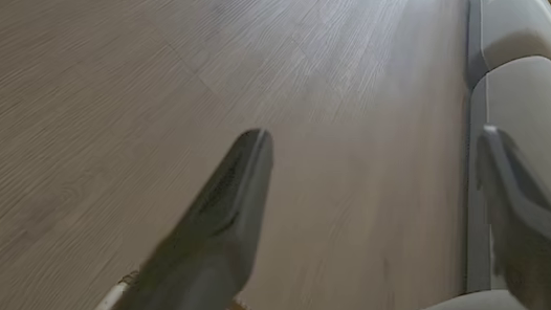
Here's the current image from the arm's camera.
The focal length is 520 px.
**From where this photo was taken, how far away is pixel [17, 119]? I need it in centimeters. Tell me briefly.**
Along the camera's viewing axis, pixel [17, 119] is 61.6 centimeters out.

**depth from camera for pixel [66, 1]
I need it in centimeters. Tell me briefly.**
The distance between the lens and pixel [66, 1] is 72.3 centimeters.

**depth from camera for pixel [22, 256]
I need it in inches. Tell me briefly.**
Relative to the camera, pixel [22, 256] sits at a depth of 22.5 inches.

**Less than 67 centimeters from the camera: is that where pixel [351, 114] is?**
No.

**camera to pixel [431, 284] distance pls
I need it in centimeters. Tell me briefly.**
From the lens, pixel [431, 284] is about 110.7 centimeters away.

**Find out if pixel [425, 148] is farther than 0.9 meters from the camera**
Yes.

